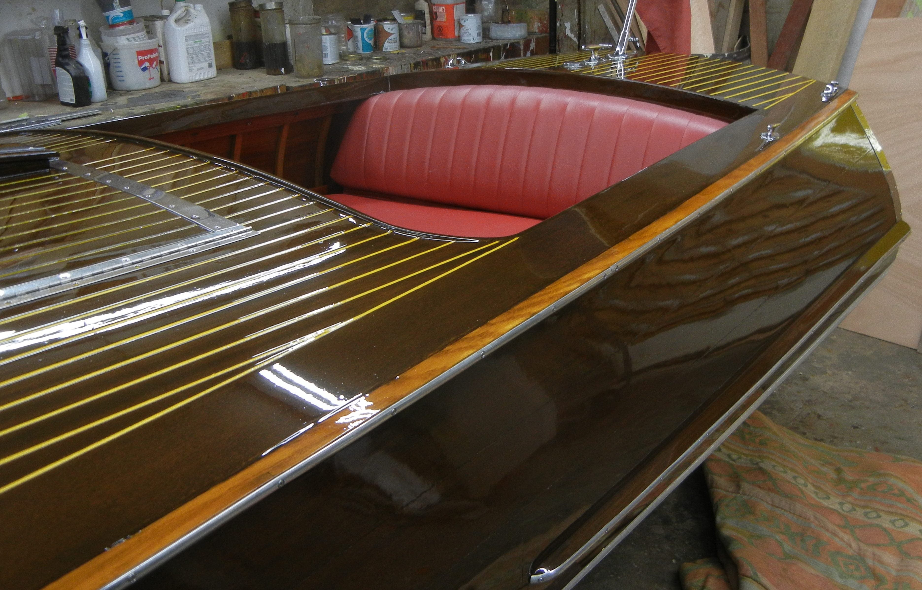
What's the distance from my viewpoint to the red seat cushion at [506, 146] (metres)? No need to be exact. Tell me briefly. I'd say 2.8 m.
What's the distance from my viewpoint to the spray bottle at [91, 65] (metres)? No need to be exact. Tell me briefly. I'd say 3.2 m.
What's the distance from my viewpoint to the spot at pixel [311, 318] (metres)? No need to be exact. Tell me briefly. I'd say 1.8 m.
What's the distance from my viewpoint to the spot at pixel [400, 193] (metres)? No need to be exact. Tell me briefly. I'd say 3.0 m.
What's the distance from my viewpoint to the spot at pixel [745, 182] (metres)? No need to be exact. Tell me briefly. I'd say 2.2 m.
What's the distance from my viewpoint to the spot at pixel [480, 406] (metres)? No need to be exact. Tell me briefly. I'd say 1.8 m.
